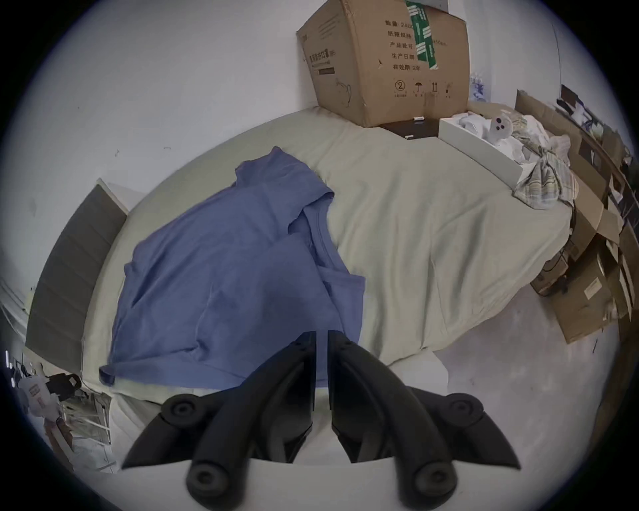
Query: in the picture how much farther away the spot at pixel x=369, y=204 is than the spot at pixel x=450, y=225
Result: 2.3 in.
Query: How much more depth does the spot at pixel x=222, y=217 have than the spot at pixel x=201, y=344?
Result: Looks like 6.5 in.
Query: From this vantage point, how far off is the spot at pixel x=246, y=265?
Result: Roughly 11.5 in from the viewpoint.
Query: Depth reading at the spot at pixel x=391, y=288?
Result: Estimated at 8.5 in.
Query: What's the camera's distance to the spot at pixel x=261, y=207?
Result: The depth is 14.5 in.
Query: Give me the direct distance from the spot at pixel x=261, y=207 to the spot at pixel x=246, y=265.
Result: The distance is about 5.5 in.
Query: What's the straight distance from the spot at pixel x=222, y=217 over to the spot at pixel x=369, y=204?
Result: Roughly 12.5 in in a straight line.
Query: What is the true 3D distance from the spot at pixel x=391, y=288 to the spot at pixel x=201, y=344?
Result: About 10.8 in apart.
